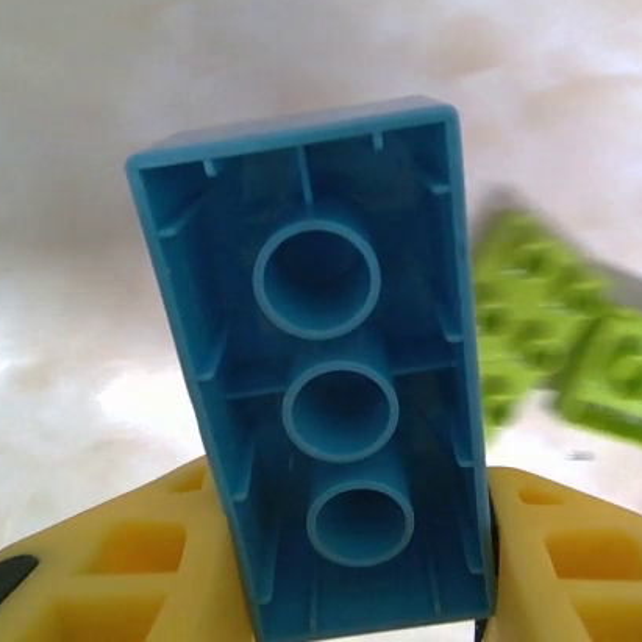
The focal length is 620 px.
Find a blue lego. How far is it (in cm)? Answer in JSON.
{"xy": [353, 442], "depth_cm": 7.1}
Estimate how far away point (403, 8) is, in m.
0.130
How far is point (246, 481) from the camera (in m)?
0.072
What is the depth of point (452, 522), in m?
0.082
